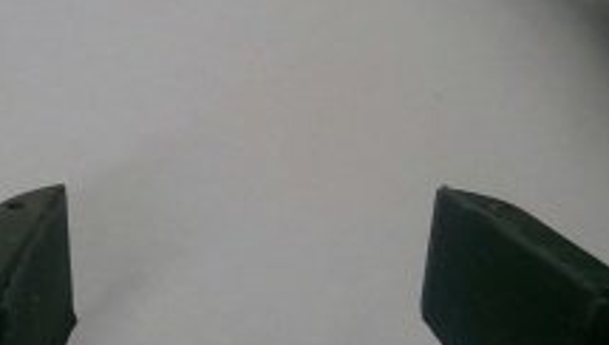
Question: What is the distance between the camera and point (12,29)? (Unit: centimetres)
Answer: Measured from the camera, point (12,29) is 16.7 cm away.

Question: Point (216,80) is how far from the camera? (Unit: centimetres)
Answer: Looking through the camera, point (216,80) is about 20.4 cm away.

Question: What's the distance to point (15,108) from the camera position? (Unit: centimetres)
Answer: The camera sees point (15,108) at a depth of 15.6 cm.

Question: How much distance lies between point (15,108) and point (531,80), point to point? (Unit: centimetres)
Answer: Between point (15,108) and point (531,80), the distance is 24.9 cm.

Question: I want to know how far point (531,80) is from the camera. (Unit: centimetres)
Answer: Point (531,80) lies at roughly 32.4 cm from the camera.

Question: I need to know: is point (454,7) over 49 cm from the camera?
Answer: no

